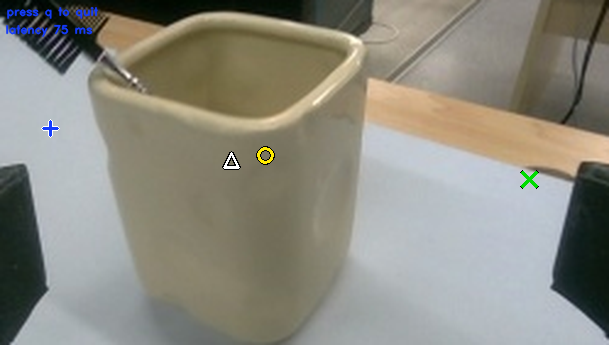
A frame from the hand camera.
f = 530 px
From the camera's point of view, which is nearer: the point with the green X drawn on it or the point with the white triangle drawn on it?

The point with the white triangle drawn on it is in front.

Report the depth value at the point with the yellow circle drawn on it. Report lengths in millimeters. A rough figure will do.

The depth is 158 millimetres.

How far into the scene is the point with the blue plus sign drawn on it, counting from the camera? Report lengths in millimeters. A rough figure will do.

356 millimetres.

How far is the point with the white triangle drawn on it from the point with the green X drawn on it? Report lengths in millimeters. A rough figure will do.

Somewhere around 218 millimetres.

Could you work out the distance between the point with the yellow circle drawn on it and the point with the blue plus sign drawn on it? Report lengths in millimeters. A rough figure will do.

Looks like 258 millimetres.

